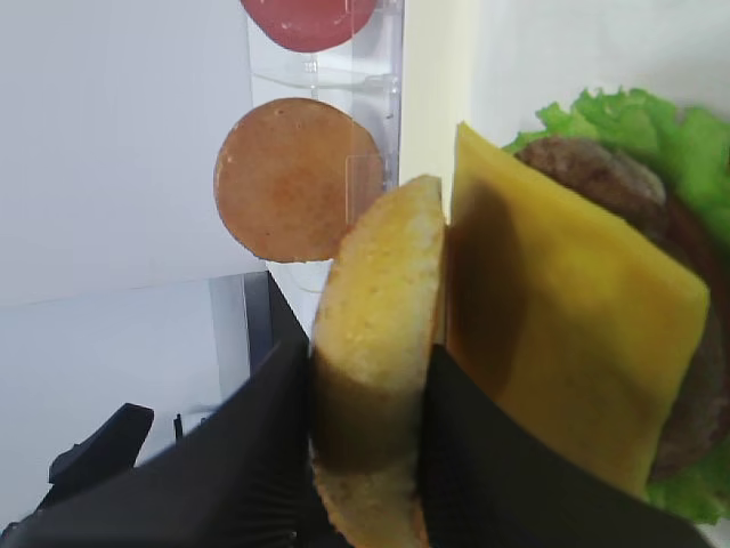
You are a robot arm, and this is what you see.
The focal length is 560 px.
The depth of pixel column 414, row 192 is 13.0 centimeters.
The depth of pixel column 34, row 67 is 63.8 centimeters.
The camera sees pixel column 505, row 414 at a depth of 8.8 centimeters.
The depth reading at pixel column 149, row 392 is 141.7 centimeters.
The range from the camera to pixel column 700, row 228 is 11.9 centimeters.
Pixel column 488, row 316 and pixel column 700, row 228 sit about 5.8 centimeters from each other.
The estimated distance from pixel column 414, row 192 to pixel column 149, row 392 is 144.9 centimeters.
